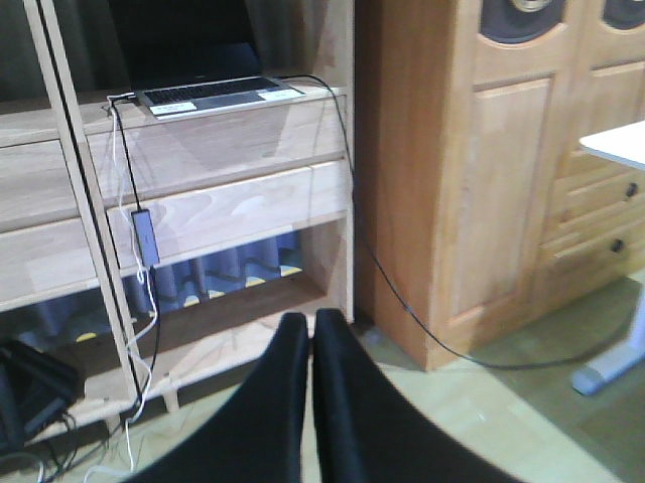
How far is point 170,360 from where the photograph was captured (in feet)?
4.24

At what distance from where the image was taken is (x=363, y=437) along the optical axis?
68 millimetres

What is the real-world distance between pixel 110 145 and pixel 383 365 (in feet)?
3.05

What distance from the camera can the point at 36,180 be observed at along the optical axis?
896mm

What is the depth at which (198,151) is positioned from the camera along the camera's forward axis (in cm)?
101.5

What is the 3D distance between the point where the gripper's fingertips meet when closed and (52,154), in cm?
90.9

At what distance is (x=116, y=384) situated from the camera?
4.007ft

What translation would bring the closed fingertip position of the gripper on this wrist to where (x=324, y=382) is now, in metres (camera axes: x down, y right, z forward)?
(0.000, 0.002, -0.029)

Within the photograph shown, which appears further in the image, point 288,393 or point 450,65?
point 450,65

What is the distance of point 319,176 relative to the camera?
1.17 m

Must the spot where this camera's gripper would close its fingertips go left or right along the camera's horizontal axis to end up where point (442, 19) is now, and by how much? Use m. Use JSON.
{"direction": "right", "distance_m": 0.259}

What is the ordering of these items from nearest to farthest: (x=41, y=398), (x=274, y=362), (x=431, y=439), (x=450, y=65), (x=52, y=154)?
(x=431, y=439)
(x=274, y=362)
(x=52, y=154)
(x=450, y=65)
(x=41, y=398)

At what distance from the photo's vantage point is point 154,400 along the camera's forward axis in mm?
1318

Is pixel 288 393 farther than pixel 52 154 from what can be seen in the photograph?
No

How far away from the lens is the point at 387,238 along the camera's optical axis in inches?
53.94

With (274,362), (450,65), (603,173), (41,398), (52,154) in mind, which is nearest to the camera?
(274,362)

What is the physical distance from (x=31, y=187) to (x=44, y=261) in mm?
148

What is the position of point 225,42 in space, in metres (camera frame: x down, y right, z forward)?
(-0.409, -0.199, 1.156)

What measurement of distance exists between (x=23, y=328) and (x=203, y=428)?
1.38m

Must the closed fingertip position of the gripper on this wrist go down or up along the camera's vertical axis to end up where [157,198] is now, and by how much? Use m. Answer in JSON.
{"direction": "up", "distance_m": 0.073}

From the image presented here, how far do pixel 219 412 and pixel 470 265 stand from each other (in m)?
1.29

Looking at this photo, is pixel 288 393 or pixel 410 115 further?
pixel 410 115

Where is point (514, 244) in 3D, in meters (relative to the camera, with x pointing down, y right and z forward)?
(0.065, 0.547, 1.356)

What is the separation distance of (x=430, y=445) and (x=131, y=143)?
0.97m

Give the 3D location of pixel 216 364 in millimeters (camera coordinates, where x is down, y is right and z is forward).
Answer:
(370, -243, 1280)

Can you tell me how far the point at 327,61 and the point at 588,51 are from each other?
2.049 ft

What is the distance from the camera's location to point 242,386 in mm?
84
